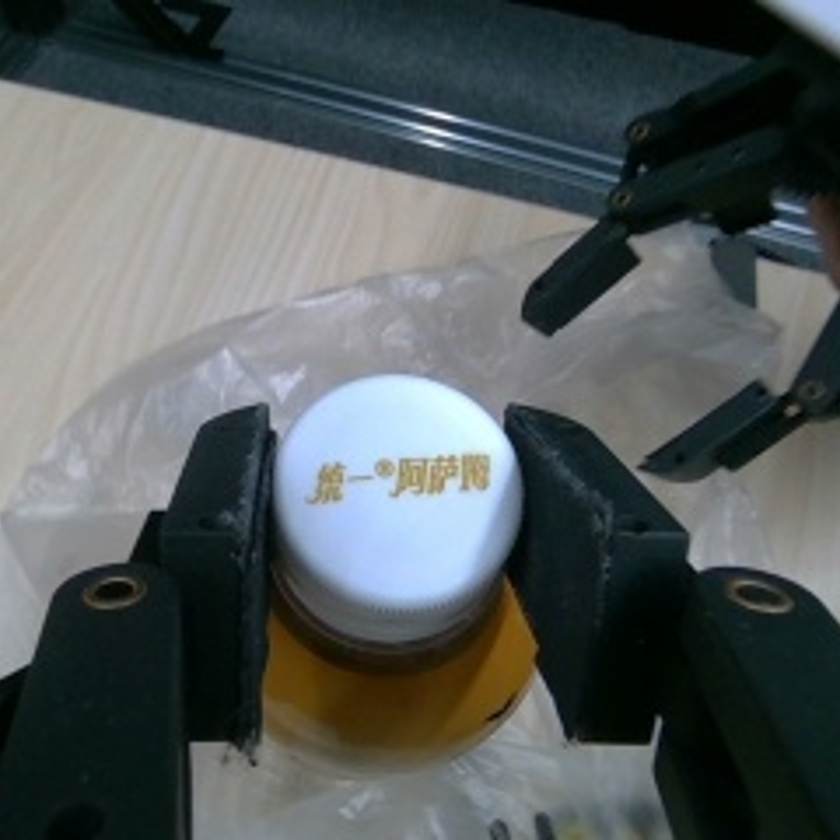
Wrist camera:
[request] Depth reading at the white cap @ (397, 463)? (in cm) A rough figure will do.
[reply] Around 9 cm.
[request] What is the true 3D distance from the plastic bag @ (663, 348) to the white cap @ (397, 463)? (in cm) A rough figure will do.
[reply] Roughly 28 cm.
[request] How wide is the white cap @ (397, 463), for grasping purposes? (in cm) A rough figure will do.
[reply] I'd estimate 3 cm.
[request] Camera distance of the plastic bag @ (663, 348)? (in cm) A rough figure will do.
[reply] Somewhere near 33 cm.
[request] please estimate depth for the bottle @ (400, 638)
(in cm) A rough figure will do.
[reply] Maybe 9 cm.
